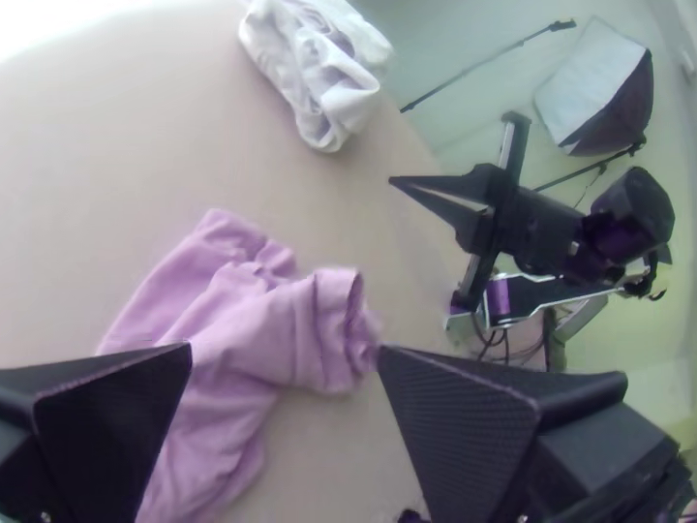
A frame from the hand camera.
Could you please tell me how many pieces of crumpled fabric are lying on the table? There are two pieces of crumpled fabric on the table.
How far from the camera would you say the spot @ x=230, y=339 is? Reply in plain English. It's about 210 millimetres away.
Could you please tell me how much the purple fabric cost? Sorry, the photo can't show its price.
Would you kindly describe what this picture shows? A gripper's dark jaws are held over a pale table with crumpled purple and white fabric on it, while another black robot arm and a studio-style light stand in the background.
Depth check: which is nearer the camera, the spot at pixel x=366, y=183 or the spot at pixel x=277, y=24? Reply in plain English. The spot at pixel x=277, y=24 is the nearer one.
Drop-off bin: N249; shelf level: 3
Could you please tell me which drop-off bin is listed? The drop-off bin is N249.
